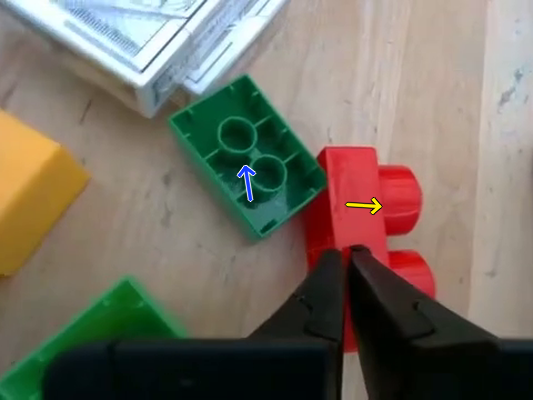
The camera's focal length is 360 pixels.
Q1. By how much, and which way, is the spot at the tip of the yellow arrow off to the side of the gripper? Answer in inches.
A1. 0.4 inches right

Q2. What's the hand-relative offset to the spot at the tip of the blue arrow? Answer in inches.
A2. 1.1 inches left; 1.2 inches up; 0.0 inches forward

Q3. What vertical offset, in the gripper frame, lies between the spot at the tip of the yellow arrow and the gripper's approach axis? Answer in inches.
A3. 0.7 inches up

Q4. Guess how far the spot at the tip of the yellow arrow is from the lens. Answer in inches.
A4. 4.0 inches

